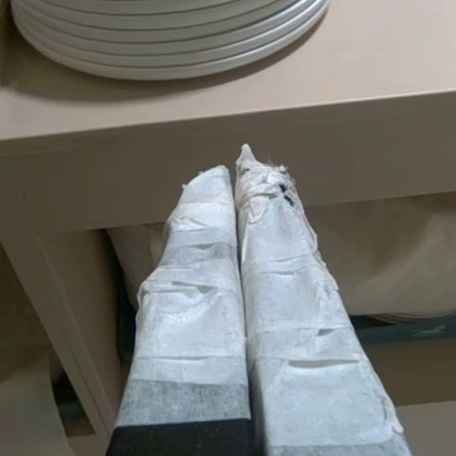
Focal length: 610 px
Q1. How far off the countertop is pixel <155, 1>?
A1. Its height is 62 mm.

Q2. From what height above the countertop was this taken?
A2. It's 238 mm up.

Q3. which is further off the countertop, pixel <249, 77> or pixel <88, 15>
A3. It's pixel <88, 15>.

